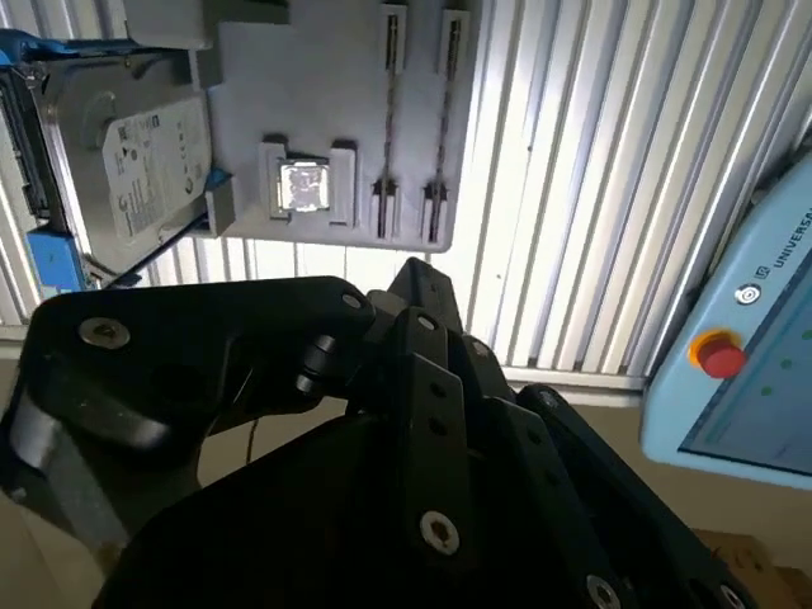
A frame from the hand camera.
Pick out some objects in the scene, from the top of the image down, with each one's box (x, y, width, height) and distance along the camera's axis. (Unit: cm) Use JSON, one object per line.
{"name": "silver hard drive", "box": [28, 52, 184, 235], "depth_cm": 24.3}
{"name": "silver CPU chip", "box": [279, 161, 51, 51], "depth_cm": 34.4}

